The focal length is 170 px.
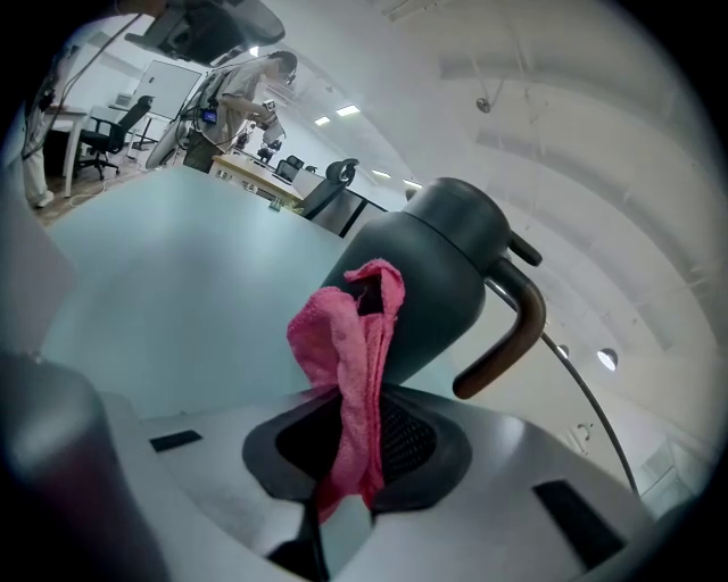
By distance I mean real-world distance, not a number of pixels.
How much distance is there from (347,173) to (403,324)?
41.22 inches

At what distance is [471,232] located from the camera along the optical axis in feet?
0.32

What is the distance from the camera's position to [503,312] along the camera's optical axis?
1.263 feet

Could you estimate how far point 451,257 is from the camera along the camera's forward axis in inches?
3.82

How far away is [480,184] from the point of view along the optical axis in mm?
3212

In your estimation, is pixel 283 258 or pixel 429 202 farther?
pixel 283 258

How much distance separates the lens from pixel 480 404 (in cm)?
37.9

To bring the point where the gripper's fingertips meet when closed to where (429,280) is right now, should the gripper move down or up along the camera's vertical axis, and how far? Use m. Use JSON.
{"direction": "up", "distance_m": 0.062}

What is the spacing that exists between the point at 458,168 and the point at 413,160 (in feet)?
3.94

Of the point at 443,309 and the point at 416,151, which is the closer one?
the point at 443,309

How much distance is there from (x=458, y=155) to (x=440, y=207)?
4262mm

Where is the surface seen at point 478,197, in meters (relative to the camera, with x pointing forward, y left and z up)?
(0.095, -0.078, 0.068)

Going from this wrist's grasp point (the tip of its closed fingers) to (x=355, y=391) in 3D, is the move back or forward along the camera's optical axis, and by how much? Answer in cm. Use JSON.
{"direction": "back", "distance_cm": 2.7}

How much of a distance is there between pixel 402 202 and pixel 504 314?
6.54 metres

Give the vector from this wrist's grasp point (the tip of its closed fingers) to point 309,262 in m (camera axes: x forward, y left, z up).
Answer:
(0.269, 0.118, 0.131)

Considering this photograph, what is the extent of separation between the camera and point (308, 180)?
1.53 metres

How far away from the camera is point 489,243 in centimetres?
9.9

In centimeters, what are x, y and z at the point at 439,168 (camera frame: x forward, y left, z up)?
(284.6, -153.4, 260.7)

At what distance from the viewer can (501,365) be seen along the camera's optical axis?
0.10 metres

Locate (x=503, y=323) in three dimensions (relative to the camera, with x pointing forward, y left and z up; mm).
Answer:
(380, -371, -73)

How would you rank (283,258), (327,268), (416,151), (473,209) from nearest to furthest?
(473,209)
(283,258)
(327,268)
(416,151)

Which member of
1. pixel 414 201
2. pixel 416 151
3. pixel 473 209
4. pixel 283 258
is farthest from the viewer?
pixel 416 151

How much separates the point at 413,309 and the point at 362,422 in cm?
6.8

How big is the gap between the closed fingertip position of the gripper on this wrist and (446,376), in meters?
0.37

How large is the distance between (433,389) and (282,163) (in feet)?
11.70

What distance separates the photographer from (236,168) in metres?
0.83

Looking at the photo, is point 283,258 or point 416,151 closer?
point 283,258
